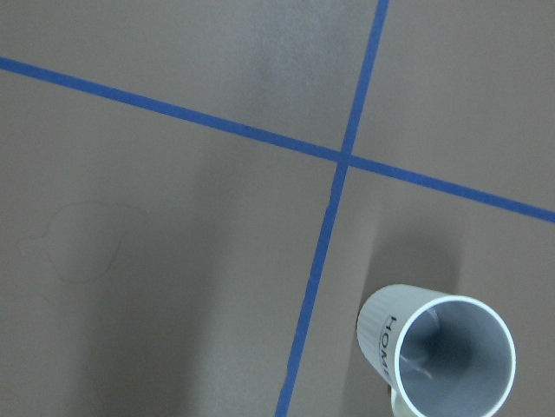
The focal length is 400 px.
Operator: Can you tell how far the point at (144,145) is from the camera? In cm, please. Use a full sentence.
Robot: Looking through the camera, the point at (144,145) is about 33.7 cm away.
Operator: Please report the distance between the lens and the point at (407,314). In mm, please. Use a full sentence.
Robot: The camera sees the point at (407,314) at a depth of 260 mm.
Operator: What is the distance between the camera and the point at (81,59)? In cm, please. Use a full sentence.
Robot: The camera is separated from the point at (81,59) by 33.7 cm.
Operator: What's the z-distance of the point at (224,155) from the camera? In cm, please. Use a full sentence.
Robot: The point at (224,155) has a depth from the camera of 34.2 cm.
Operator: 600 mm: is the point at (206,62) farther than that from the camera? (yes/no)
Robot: No.
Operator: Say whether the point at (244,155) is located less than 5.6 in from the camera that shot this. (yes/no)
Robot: No.
